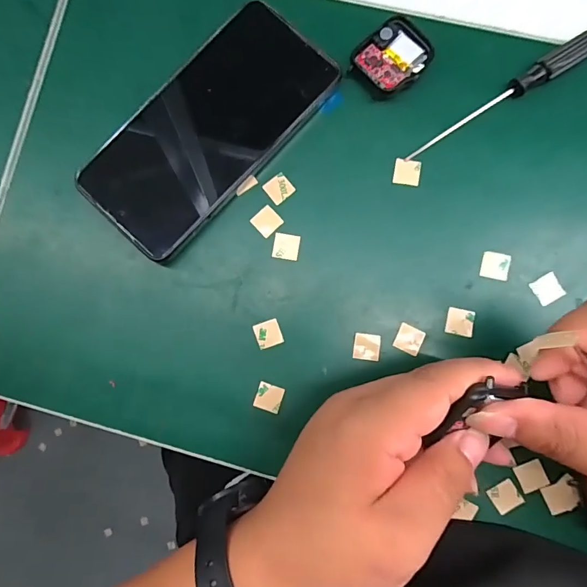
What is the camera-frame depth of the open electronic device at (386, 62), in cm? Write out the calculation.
Edges: (363, 83), (420, 31)
True size across the view ≈ 4.8 cm
Size in pixels = √((420 − 363)² + (83 − 31)²) = 77 px
Focal length ≈ 420 px
Distance from the camera = focal length × true size ÷ size in pixels = 420 × 4.8 ÷ 77 = 26.2 cm
